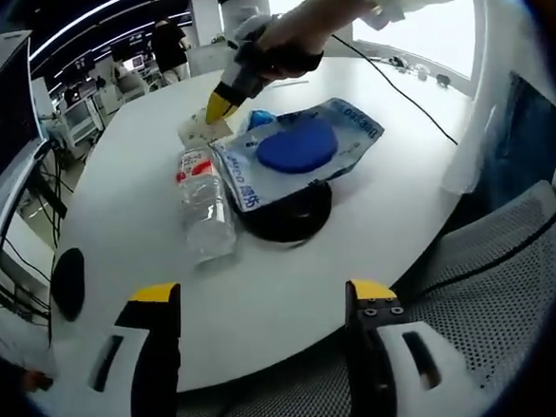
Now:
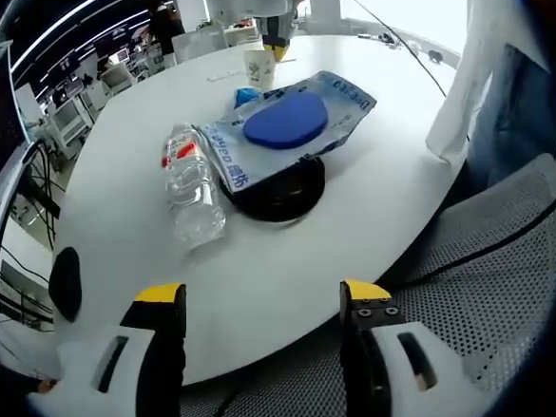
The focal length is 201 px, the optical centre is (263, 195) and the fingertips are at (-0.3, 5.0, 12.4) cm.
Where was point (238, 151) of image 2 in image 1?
[250, 173]
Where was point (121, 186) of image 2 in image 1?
[131, 194]
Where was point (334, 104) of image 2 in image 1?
[344, 131]
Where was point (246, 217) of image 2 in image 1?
[256, 237]
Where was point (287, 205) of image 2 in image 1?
[295, 227]
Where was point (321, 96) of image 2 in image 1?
[332, 124]
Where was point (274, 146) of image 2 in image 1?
[285, 170]
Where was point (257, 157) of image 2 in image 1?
[268, 180]
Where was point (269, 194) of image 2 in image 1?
[278, 215]
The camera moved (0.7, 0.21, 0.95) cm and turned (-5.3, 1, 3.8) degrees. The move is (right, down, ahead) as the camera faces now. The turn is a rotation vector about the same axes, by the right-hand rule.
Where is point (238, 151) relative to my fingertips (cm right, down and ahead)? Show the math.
Match in image 1: (250, 173)
Lens distortion: small
Corrected for the turn = (250, 173) rotated by (5.3, -1, -3.8) degrees = (244, 155)
Disparity in x = 244 - 238 = 6 px, too small to triangulate
Depth by eye: about 21.8 cm
Right of the camera: about -2.8 cm
Down from the camera: about -4.9 cm
From the fingertips = (right, down, depth) - fingertips = (-2.8, -4.9, 21.8) - (-0.3, 5.0, 12.4) = (-2.5, -9.9, 9.4) cm
Would the fingertips close on that exact spot? no
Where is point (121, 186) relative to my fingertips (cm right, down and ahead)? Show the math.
Match in image 1: (131, 194)
Lens distortion: too large to triangulate
Depth by eye: about 25.7 cm
Right of the camera: about -22.3 cm
Down from the camera: about -1.5 cm
From the fingertips = (right, down, depth) - fingertips = (-22.3, -1.5, 25.7) - (-0.3, 5.0, 12.4) = (-22.0, -6.5, 13.3) cm
Would the fingertips close on that exact spot? no
